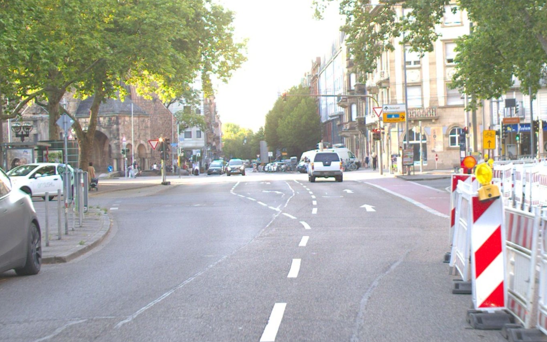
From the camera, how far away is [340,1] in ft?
169

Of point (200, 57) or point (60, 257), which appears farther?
point (200, 57)

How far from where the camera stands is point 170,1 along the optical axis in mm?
68532

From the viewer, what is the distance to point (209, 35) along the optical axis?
3149 inches

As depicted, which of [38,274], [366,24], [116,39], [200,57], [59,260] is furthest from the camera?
[200,57]

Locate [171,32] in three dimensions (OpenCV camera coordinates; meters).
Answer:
(-5.77, -7.80, 78.52)

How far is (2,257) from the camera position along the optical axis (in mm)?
16413

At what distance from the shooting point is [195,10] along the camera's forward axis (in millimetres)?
69974

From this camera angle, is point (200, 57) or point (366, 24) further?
point (200, 57)

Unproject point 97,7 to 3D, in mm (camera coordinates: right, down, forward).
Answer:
(-8072, -7456, 63822)

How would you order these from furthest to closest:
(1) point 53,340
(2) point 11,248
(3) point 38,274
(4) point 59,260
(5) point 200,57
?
(5) point 200,57 > (4) point 59,260 > (3) point 38,274 > (2) point 11,248 > (1) point 53,340

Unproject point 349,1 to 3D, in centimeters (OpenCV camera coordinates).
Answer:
(284, -625, 5141)

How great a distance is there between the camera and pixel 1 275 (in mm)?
16492

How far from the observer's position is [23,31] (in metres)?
57.4

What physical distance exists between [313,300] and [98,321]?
2675 millimetres

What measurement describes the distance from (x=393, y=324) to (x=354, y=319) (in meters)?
0.50

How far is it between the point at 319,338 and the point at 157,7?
57534mm

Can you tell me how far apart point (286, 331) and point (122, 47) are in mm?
58476

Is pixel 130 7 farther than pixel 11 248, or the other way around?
pixel 130 7

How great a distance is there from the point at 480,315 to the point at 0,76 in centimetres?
5908

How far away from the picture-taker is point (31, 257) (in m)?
18.2

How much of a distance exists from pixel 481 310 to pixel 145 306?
11.5ft

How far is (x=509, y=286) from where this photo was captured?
40.3 ft
